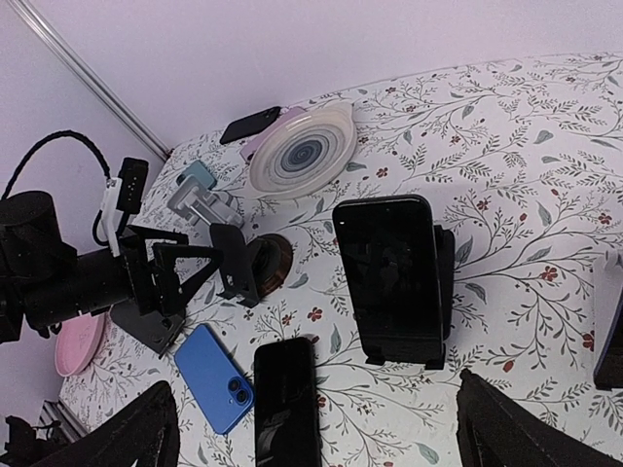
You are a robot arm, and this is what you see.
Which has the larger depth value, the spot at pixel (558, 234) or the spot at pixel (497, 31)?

the spot at pixel (497, 31)

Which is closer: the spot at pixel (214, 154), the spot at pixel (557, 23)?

the spot at pixel (557, 23)

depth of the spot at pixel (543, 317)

0.234 m

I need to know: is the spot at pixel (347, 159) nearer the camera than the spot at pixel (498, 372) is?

no

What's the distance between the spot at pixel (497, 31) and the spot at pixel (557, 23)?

0.104 m

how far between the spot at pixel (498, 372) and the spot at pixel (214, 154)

0.656 m

